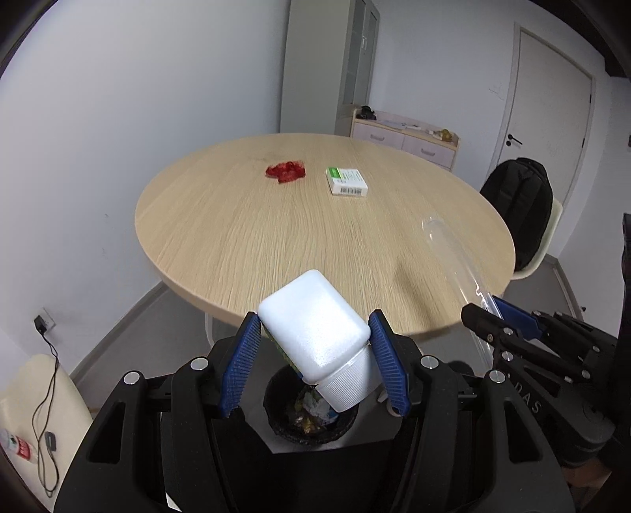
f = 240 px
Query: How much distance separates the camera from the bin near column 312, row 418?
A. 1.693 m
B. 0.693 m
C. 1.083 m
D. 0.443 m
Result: B.
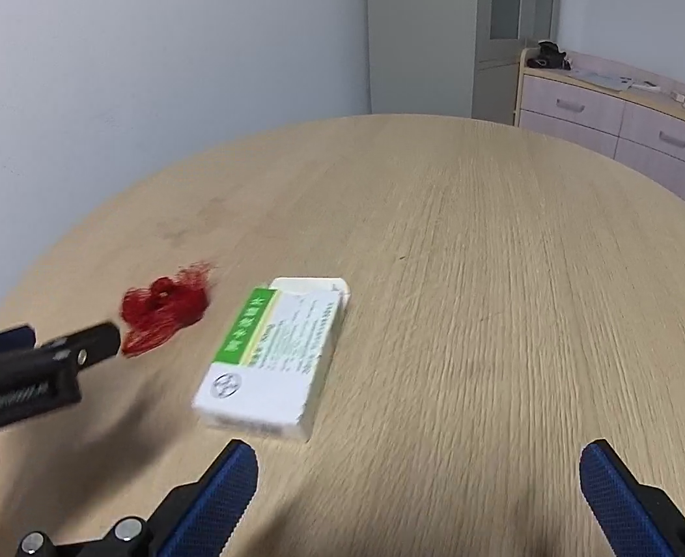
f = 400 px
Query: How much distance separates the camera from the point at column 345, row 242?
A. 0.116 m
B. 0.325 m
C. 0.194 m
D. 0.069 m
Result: B.
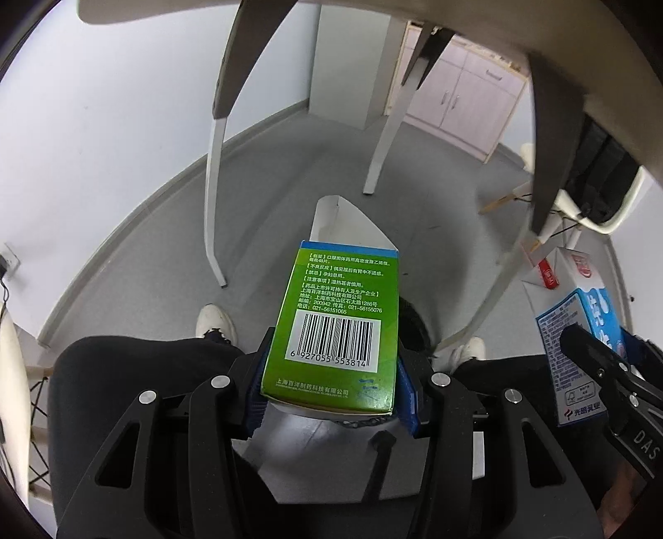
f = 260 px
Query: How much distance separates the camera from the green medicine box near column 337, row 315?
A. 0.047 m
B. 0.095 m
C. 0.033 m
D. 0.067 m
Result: B.
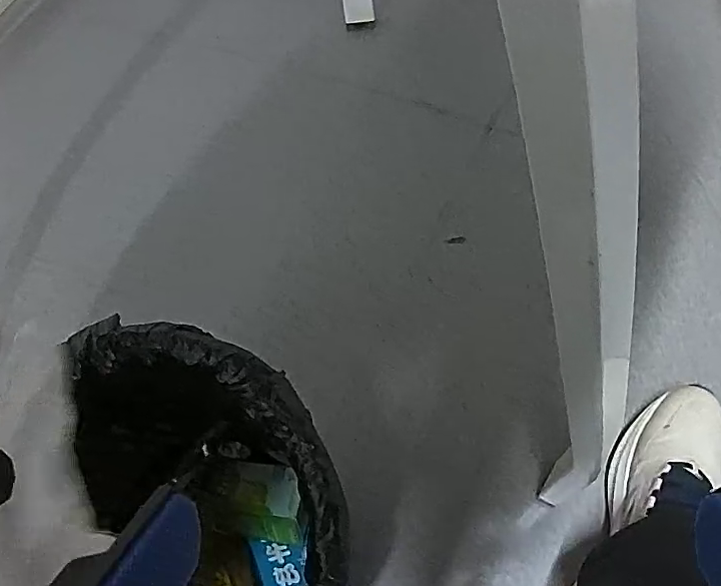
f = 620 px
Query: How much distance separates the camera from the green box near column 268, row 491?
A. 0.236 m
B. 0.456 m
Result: B.
